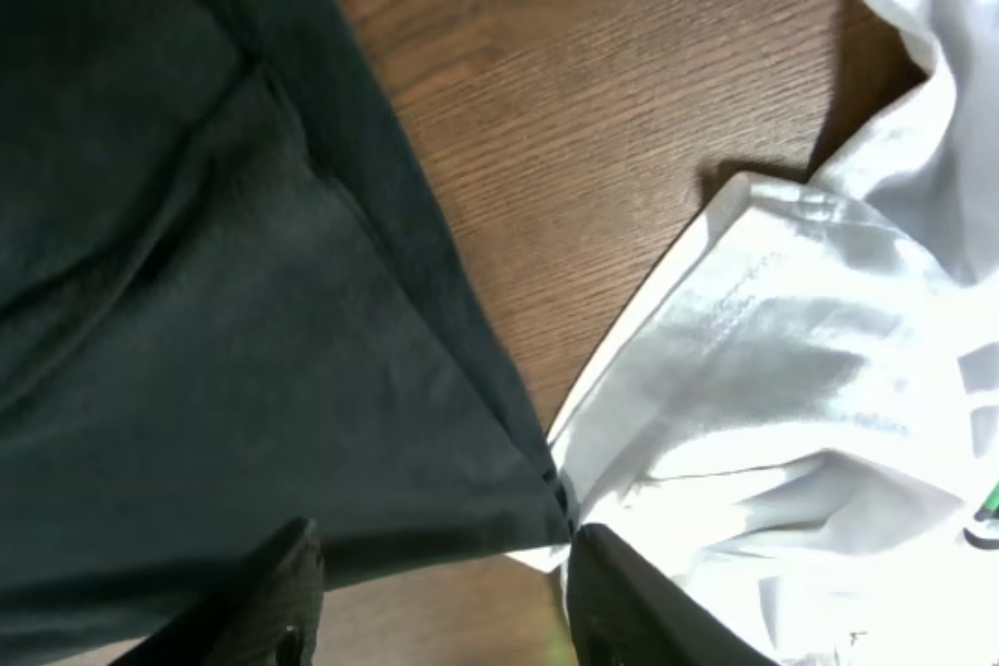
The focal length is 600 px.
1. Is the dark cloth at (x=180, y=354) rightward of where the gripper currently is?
No
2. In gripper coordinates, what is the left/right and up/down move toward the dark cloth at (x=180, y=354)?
0.090 m left, then 0.020 m down
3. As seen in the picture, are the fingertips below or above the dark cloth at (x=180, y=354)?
Below
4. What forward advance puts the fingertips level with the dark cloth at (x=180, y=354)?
0.109 m
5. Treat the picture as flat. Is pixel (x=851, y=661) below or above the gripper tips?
Below
